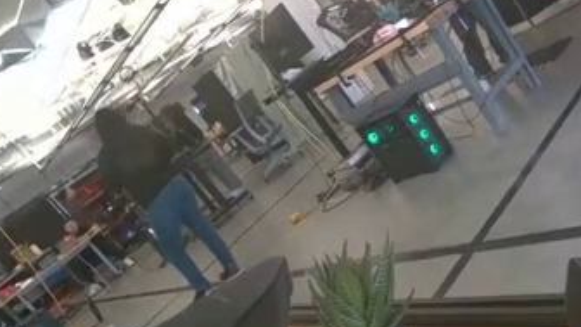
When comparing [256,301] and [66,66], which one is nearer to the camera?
[256,301]

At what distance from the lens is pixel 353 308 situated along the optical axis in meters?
0.382

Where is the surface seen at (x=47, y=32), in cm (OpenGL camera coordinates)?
(-174.8, 96.0, -448.1)

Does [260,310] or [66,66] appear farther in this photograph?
[66,66]

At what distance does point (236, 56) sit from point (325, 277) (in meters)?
4.245

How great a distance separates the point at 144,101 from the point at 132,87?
135 mm

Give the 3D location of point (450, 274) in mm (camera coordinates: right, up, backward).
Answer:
(718, -496, -2397)

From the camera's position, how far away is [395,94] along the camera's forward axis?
140.23 inches

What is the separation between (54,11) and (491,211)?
11.679 feet

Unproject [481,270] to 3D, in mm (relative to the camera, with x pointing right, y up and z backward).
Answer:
(819, -459, -2271)

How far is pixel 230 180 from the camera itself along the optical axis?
181.72 inches

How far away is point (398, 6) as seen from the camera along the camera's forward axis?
11.999ft

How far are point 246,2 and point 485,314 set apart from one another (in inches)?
167.57

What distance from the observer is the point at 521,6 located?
148.59 inches

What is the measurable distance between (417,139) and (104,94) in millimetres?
2481

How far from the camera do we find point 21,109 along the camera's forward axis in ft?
14.560

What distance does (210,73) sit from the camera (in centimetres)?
455.9

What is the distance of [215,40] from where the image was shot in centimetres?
451.8

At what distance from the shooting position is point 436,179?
345.1 cm

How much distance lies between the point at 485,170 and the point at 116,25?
3017 mm
